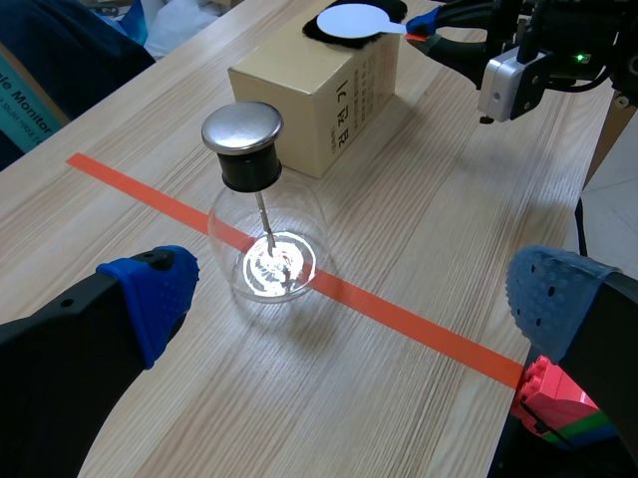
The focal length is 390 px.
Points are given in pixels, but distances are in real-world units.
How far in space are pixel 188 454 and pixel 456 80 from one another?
493 mm

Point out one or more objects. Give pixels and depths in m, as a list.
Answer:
- flask (267, 240): 0.287 m

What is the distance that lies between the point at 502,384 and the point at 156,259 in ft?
0.891

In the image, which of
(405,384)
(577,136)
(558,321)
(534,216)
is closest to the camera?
(558,321)

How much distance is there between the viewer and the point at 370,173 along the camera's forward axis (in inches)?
16.21

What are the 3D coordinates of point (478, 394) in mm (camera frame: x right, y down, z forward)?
(112, 106, 279)

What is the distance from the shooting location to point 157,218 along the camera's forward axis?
15.78 inches

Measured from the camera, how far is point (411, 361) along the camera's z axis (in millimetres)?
297

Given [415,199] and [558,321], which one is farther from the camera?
[415,199]

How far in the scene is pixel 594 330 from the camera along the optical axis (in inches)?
3.21

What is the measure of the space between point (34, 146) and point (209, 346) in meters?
0.446

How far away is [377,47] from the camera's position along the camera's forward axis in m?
0.393

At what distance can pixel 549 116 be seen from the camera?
439 millimetres

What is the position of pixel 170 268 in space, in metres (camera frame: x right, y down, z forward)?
(-0.037, 0.005, 0.097)

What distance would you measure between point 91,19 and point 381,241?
23.78 inches

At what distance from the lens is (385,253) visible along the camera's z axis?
355mm

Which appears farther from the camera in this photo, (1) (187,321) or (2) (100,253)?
(2) (100,253)

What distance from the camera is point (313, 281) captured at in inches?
12.99
